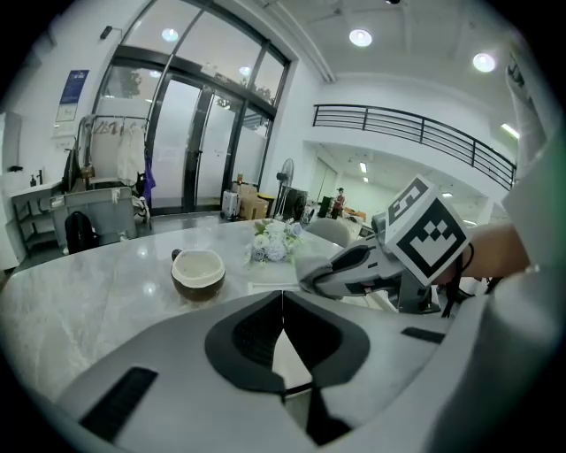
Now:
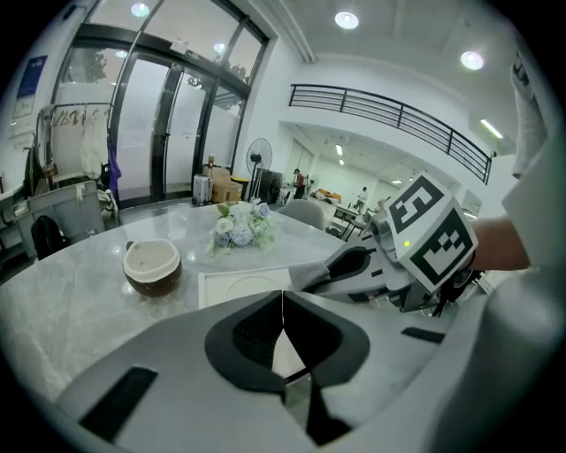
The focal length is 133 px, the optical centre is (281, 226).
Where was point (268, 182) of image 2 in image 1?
[293, 200]
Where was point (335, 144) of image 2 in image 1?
[359, 162]
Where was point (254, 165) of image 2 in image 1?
[280, 183]
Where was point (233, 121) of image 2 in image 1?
[260, 141]
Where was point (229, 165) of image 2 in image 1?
[256, 182]
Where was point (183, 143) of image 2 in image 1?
[214, 161]
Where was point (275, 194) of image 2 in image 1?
[299, 211]
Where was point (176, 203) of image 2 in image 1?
[205, 215]
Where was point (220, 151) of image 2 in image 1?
[248, 170]
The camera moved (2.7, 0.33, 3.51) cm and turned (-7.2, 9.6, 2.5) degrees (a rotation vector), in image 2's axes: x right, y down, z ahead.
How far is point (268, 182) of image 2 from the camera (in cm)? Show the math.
In image 1: (293, 200)
Lens distortion: small
With the camera's turn undone = (293, 200) rotated by (7.2, -9.6, -2.5) degrees = (269, 182)
Shift in x = 269 - 268 = 1 px, too small to triangulate
Depth ~ 309.2 cm
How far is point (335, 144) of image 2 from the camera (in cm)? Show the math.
In image 1: (359, 162)
Lens distortion: too large to triangulate
Depth ~ 395.4 cm
